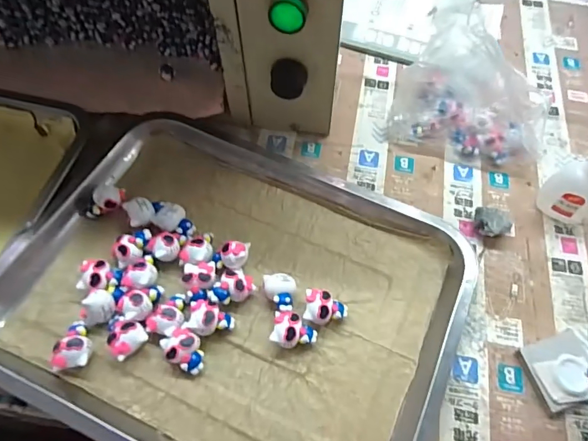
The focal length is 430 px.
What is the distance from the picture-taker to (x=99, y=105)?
1.462 feet

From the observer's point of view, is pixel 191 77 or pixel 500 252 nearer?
pixel 500 252

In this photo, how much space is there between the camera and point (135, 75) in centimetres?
46.9

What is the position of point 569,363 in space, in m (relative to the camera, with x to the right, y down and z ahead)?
(0.213, 0.110, 0.322)

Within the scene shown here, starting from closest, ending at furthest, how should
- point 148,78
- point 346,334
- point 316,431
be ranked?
point 316,431
point 346,334
point 148,78

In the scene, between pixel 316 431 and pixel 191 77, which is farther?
pixel 191 77

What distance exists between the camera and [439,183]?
1.366ft

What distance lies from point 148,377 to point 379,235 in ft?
0.71

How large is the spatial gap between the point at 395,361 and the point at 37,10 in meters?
0.52

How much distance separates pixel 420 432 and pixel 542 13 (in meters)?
0.53

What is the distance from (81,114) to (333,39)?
0.26 metres

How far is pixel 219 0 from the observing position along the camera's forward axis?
32.6 cm

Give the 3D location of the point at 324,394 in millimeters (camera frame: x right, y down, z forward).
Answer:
(23, 130, 324)

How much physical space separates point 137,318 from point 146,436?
82mm

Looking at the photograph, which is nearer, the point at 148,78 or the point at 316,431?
the point at 316,431

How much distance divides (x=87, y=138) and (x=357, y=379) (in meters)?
0.33

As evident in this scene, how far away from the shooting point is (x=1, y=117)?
1.475ft

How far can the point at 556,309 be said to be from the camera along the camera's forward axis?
357mm

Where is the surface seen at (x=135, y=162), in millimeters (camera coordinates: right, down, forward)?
(-147, -55, 413)

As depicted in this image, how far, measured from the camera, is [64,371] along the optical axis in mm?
331

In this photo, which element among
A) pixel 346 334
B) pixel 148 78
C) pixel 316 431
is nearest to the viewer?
pixel 316 431

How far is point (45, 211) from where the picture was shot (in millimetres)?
383

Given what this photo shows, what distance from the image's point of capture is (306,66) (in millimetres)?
370
